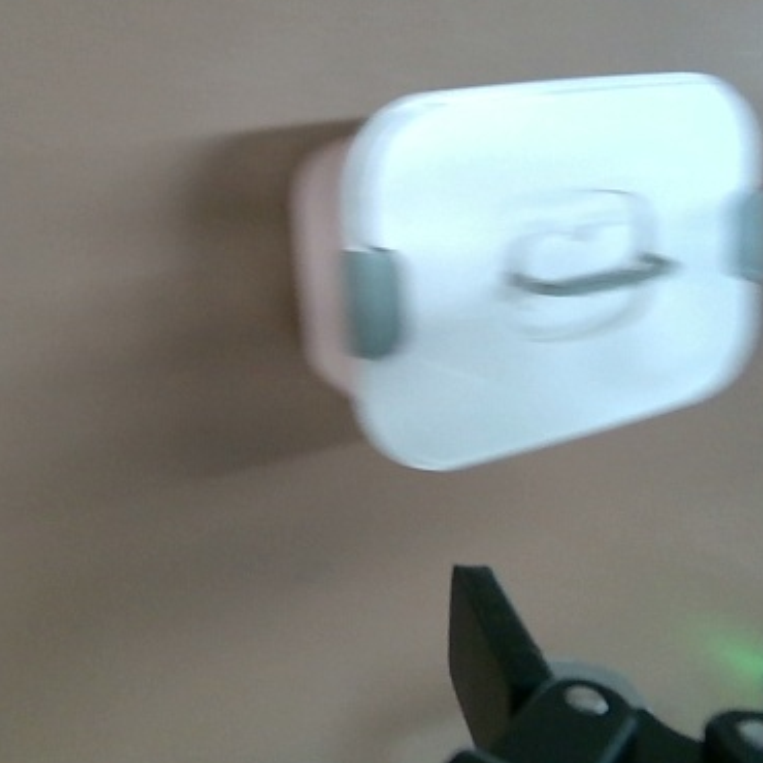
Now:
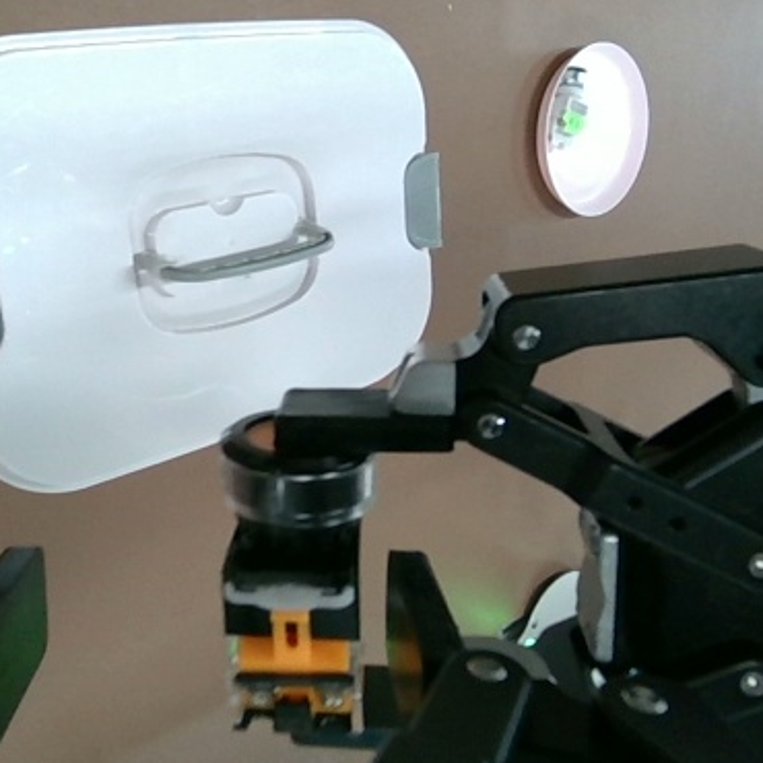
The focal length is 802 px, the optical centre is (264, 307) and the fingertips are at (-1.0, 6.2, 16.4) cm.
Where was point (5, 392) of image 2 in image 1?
[401, 380]
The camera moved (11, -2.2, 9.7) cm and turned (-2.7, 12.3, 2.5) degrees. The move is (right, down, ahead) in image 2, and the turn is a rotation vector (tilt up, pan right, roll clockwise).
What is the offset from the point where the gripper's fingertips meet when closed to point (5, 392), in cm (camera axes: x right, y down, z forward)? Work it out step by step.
In image 1: (401, 380)
Lens distortion: small
With the camera's turn undone = (401, 380) rotated by (2.7, -12.3, -2.5) degrees = (230, 339)
Disparity in x = 230 - 5 = 225 px
Pixels from centre = 230 - 264 = -34 px
Depth = (focal length * move right - pixels from centre * move ahead) / disparity = (802 * 11 - (-34) * 9.7) / 225 = (8822 - (-329.8)) / 225 = 9151.8 / 225 = 40.7 cm
Right of the camera = (x - centre x) * depth / focal length = (5 - 264) * 40.7 / 802 = -13.1 cm
Down from the camera = (y - centre y) * depth / focal length = (392 - 307) * 40.7 / 802 = 4.3 cm
From the fingertips = (right, down, depth) - fingertips = (-13.1, 4.3, 40.7) - (-1.0, 6.2, 16.4) = (-12.1, -1.9, 24.3) cm
Between the fingers? no
